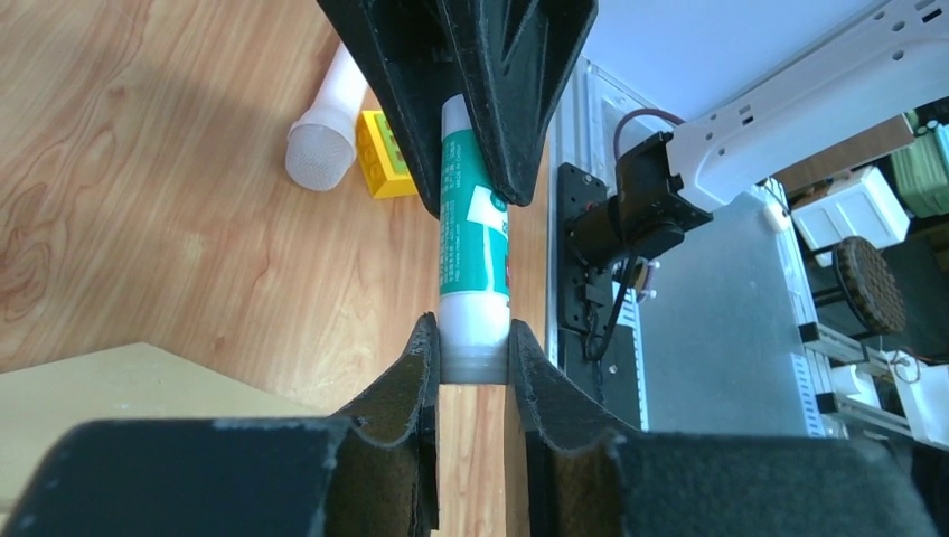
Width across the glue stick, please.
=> Maybe 1.8cm.
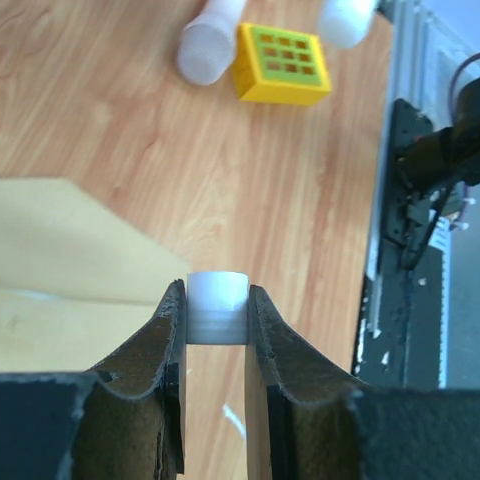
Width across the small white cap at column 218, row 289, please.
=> Maybe 1.7cm.
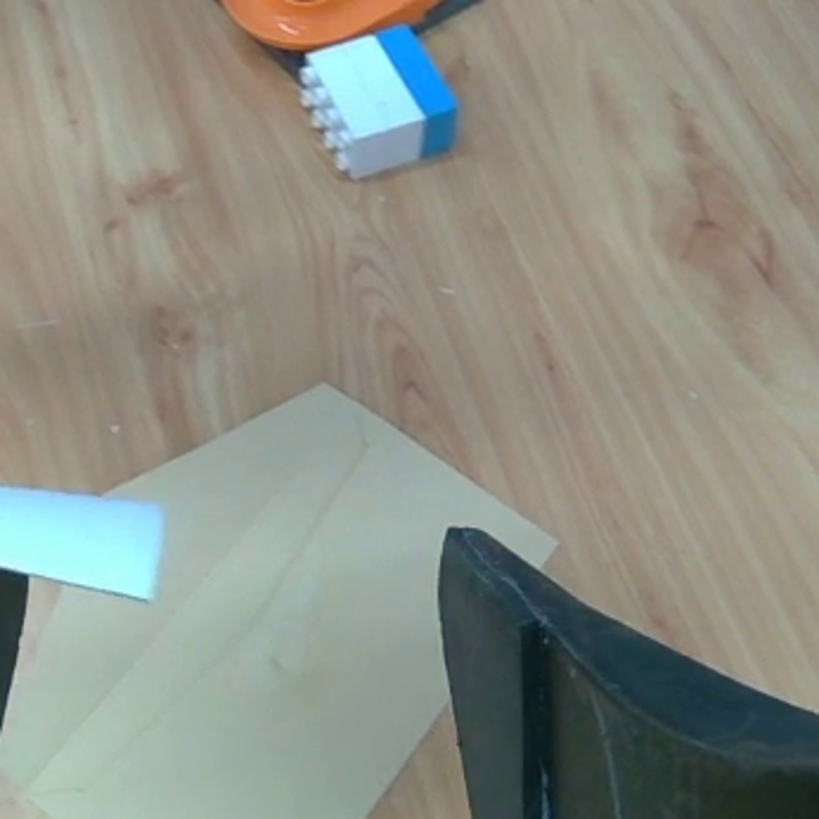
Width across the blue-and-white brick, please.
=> Maybe 6.9cm.
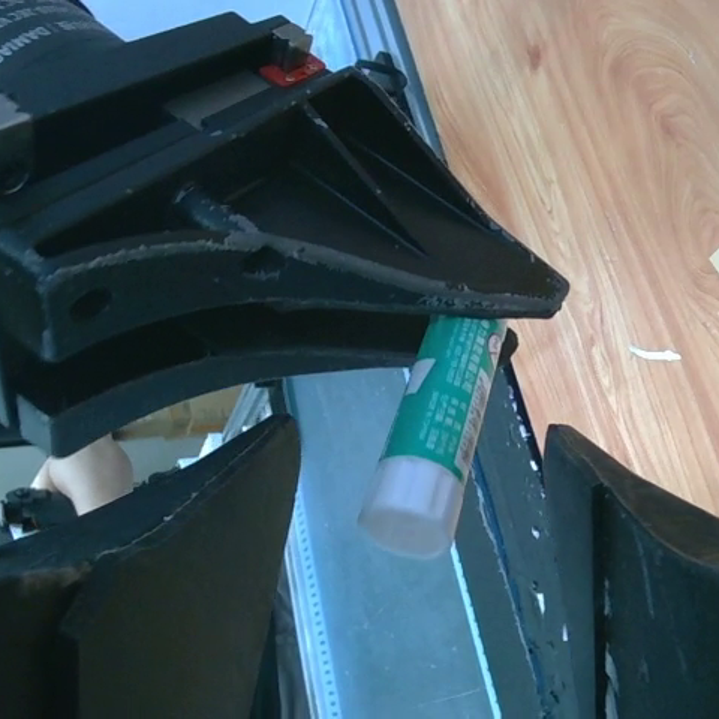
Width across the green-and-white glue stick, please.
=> Maybe 1.9cm.
